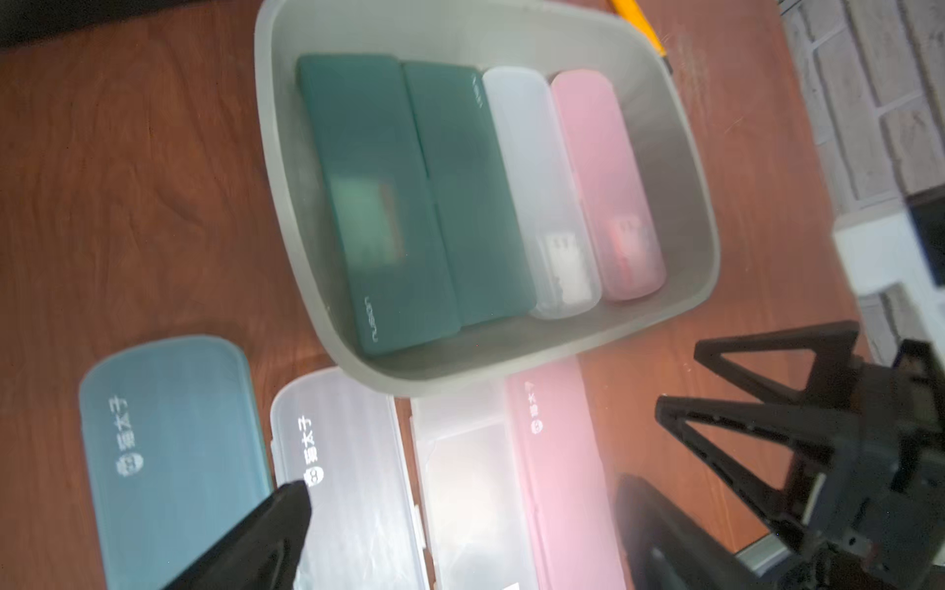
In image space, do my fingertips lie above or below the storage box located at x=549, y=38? Below.
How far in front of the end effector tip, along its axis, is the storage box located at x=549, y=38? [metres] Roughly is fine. Approx. 0.30 m.
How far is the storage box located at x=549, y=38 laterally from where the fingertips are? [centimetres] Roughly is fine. 7 cm right.
